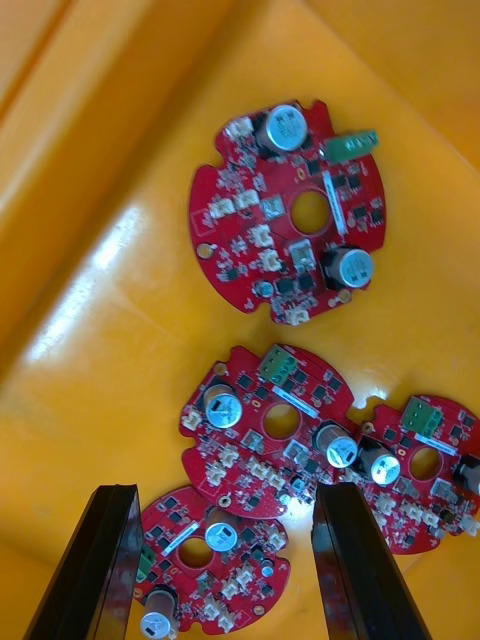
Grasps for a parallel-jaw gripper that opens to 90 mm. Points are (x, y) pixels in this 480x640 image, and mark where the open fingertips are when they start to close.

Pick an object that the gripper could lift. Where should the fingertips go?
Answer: [[396, 424], [449, 418]]

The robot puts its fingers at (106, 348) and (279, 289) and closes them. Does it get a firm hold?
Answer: No

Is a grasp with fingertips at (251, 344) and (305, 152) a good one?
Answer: No

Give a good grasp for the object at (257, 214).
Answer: [[203, 305], [383, 226]]

